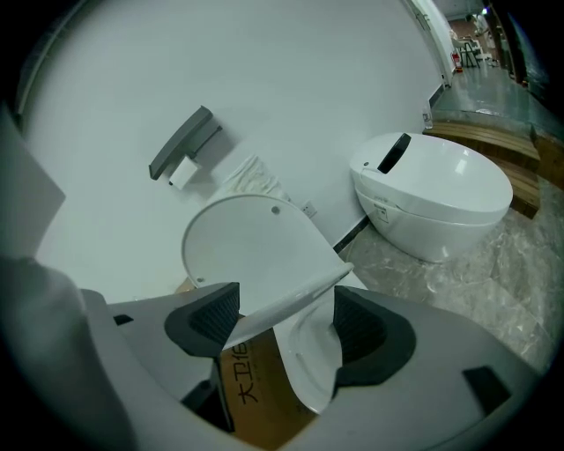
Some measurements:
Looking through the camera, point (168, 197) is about 438 millimetres away.
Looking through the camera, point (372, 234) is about 819 millimetres away.
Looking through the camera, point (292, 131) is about 485 millimetres away.
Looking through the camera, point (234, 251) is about 297 millimetres away.
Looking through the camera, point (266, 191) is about 289 millimetres away.
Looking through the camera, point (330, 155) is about 578 millimetres away.
